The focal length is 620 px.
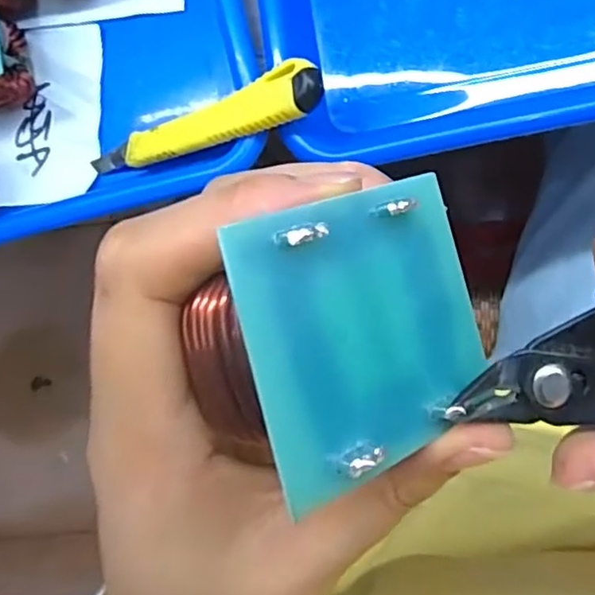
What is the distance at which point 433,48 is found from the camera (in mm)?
283

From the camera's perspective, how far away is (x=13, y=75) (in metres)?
0.33

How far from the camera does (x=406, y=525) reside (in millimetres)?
293

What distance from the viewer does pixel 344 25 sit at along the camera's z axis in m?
0.30

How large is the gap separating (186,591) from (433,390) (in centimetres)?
6.1

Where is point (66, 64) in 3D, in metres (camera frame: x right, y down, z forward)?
(-0.121, -0.130, 0.348)

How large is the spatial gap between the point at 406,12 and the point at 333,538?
0.812ft

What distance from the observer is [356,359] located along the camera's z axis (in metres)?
0.11

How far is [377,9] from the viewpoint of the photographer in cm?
29.1

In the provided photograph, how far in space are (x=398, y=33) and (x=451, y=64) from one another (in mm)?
33

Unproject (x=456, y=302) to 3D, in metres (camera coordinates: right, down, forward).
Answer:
(0.032, 0.000, 0.119)

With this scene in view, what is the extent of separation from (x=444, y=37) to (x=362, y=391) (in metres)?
0.23

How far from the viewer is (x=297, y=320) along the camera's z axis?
0.11m

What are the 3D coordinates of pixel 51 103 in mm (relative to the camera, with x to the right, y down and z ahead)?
(-127, -108, 351)

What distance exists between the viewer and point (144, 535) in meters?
0.13

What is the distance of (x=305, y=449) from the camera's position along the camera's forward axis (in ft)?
0.35
